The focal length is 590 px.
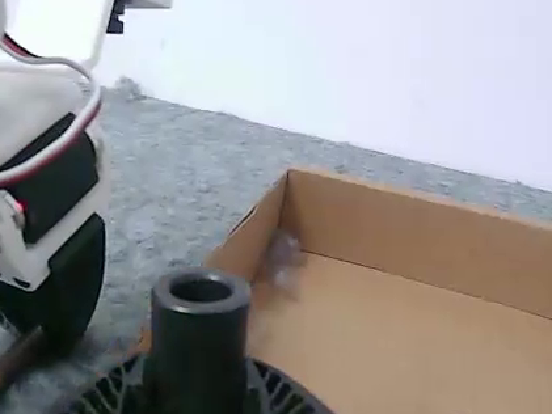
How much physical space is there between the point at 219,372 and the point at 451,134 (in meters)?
0.362

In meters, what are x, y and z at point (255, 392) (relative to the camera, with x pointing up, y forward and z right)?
(-0.035, 0.110, -0.004)

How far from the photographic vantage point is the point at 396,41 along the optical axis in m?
0.428

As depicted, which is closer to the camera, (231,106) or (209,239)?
(209,239)

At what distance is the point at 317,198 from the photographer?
0.888 ft

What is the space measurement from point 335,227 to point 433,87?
19.6cm

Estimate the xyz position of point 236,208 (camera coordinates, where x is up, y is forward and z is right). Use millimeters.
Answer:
(-1, 342, -23)

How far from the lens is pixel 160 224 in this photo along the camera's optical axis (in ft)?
1.035

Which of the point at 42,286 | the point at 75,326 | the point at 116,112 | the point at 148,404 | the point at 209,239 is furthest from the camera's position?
the point at 116,112

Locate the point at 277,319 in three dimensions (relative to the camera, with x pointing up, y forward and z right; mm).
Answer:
(-46, 240, 1)

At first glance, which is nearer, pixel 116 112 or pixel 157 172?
pixel 157 172

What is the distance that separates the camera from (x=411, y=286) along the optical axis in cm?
27.1

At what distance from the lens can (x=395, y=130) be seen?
449mm

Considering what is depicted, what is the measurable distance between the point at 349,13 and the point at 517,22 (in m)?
0.110

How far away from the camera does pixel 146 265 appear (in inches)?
10.87

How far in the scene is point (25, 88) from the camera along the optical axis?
16.1cm

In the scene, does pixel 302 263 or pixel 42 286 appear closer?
pixel 42 286

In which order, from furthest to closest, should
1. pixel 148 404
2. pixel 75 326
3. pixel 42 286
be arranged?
1. pixel 75 326
2. pixel 42 286
3. pixel 148 404

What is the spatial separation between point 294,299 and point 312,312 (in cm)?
1.1

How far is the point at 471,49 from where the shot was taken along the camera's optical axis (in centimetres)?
40.9

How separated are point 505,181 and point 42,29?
1.097ft

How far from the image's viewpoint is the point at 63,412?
0.304ft
